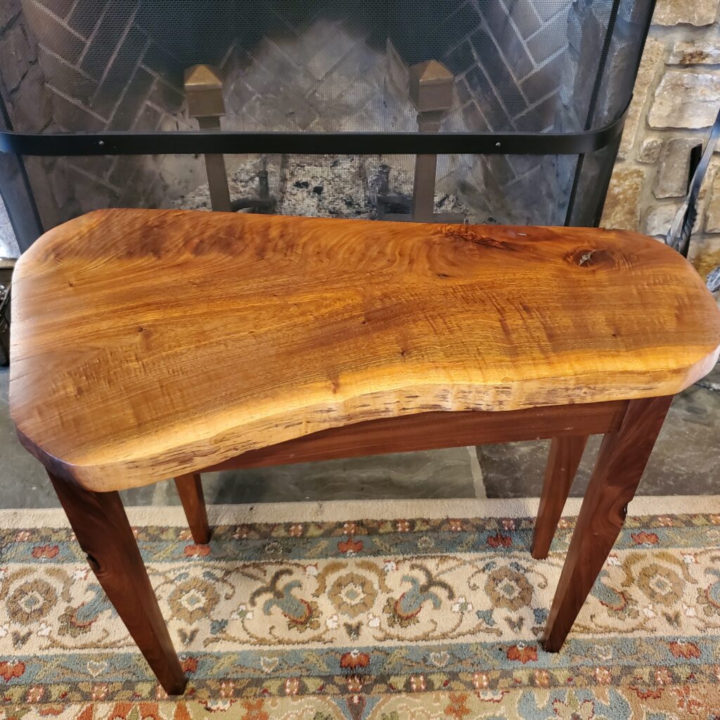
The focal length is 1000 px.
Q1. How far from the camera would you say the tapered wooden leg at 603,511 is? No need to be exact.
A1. 1.5 meters

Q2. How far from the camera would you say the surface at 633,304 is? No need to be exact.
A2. 1.4 meters

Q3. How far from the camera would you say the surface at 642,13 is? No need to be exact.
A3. 1.9 meters

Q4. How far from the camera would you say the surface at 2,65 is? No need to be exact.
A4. 2.0 meters

